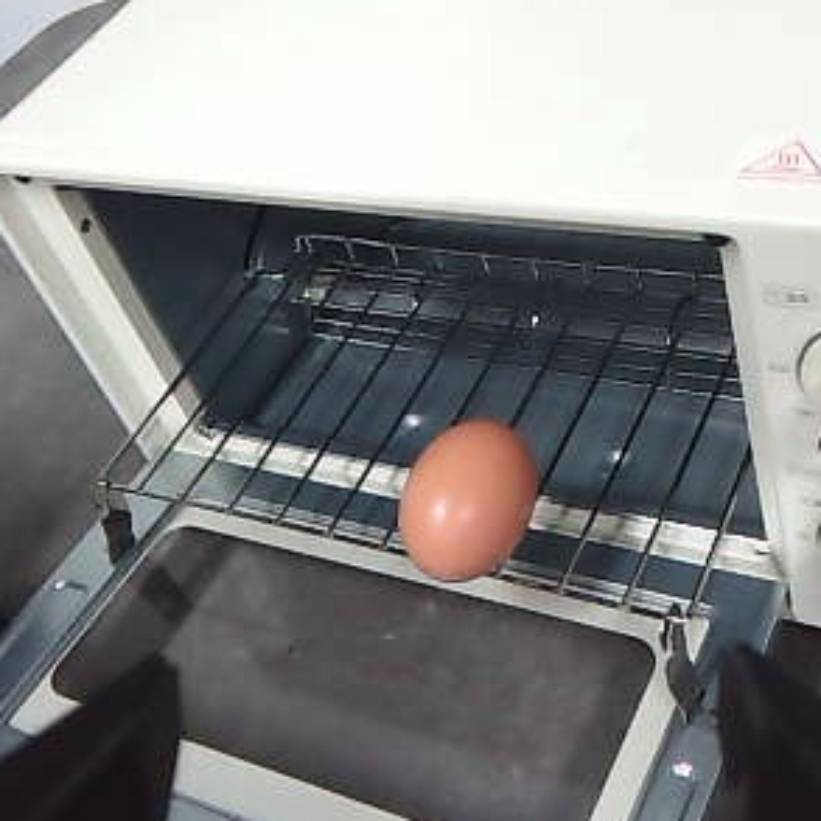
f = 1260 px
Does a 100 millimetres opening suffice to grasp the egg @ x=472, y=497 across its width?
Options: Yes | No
Yes
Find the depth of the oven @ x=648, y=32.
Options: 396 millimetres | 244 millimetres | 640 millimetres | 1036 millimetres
396 millimetres
